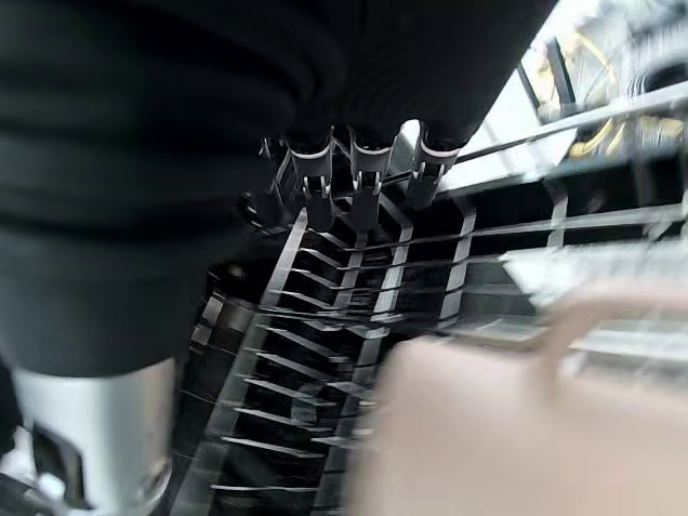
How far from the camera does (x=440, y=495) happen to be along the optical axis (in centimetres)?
7.2

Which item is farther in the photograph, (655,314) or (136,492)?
(136,492)

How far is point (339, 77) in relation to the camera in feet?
0.226

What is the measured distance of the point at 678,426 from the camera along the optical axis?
0.070 meters

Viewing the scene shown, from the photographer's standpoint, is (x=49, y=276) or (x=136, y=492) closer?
(x=49, y=276)

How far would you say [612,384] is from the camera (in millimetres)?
76

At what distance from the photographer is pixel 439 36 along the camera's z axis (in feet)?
0.222

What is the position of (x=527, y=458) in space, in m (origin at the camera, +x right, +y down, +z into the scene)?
(0.040, 0.043, 0.074)

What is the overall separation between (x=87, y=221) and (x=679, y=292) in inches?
3.97

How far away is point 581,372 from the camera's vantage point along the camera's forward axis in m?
0.080

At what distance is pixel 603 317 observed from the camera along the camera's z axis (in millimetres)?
69

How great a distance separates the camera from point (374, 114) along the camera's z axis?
8.7 cm

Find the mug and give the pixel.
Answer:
[487,431]

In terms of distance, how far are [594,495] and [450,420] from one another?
36mm

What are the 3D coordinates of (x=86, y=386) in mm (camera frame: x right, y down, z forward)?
(-52, 26, 65)

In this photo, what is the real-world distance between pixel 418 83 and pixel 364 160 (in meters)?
0.065

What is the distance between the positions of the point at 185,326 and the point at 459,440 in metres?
0.067
